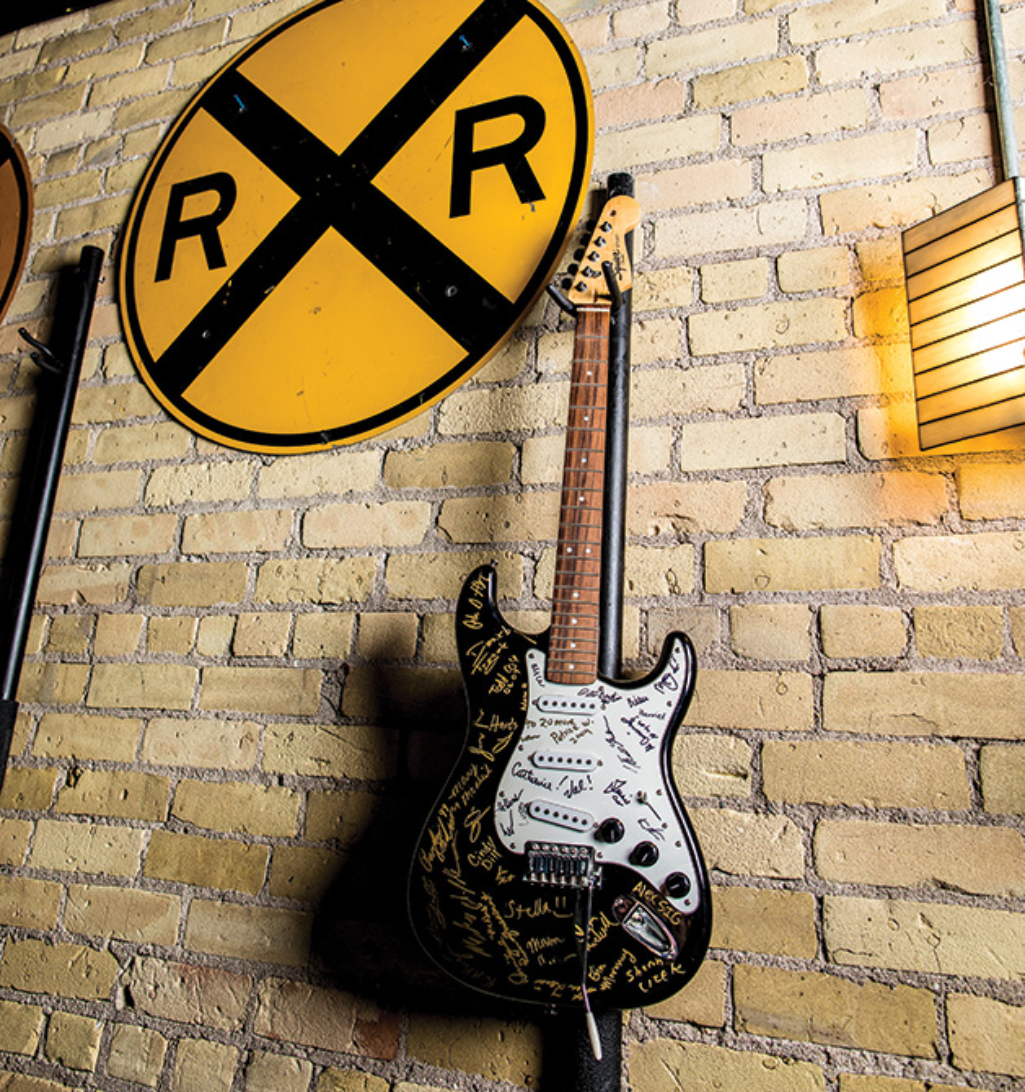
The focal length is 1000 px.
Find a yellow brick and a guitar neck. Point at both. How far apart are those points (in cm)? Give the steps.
Yellow brick: at (866, 774), depth ≈ 116.2 cm
Guitar neck: at (582, 506), depth ≈ 118.5 cm
Offset across the image ≈ 45.2 cm
Depth offset = 118.5 − 116.2 = 2.3 cm
Straight-line distance = √(offset across the image² + depth offset²) = √(45.2² + 2.3²) = 45.3 cm
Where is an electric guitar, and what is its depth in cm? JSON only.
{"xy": [566, 758], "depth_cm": 106.7}
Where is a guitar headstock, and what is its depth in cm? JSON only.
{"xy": [607, 255], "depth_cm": 128.1}
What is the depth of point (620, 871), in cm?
102.3
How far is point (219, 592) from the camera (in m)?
1.505
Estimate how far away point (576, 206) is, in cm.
143.7
